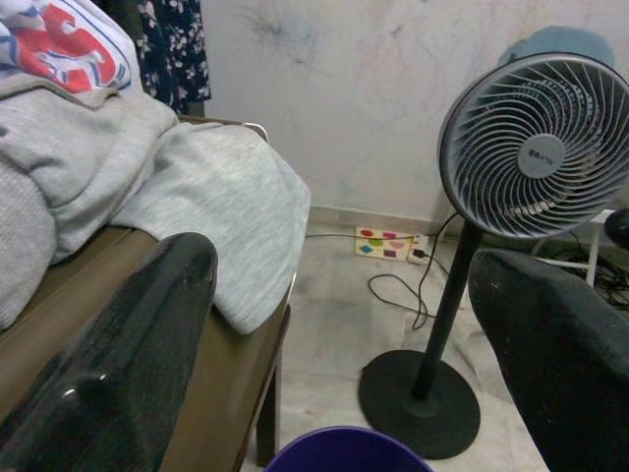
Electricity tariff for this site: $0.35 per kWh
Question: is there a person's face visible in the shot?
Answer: No, there's no face in view.

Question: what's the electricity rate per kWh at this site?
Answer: The electricity rate is $0.35 per kWh.

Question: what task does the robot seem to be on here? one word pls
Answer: Laundry

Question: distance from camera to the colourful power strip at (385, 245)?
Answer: 152.9 cm

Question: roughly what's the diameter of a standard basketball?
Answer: About 24 cm

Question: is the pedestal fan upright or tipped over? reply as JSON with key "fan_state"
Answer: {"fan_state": "upright"}

